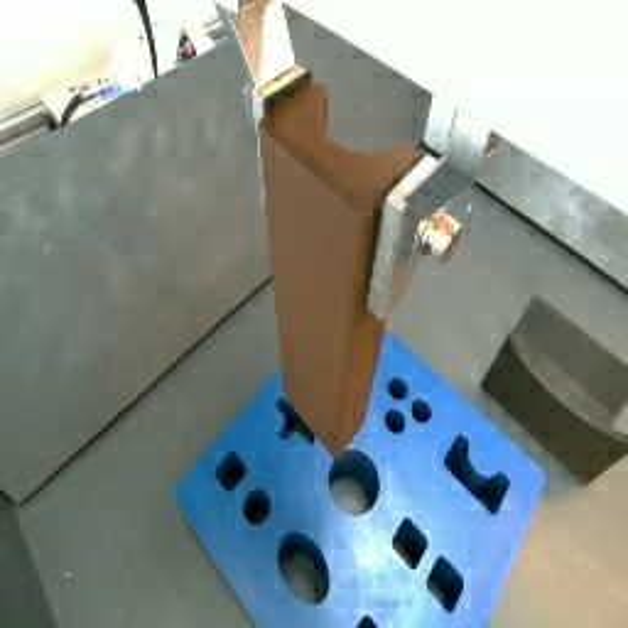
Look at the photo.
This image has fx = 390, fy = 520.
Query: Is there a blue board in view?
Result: Yes
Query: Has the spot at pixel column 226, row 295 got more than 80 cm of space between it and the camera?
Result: No
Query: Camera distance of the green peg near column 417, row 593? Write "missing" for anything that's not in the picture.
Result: missing
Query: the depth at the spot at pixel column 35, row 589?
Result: 31.6 cm
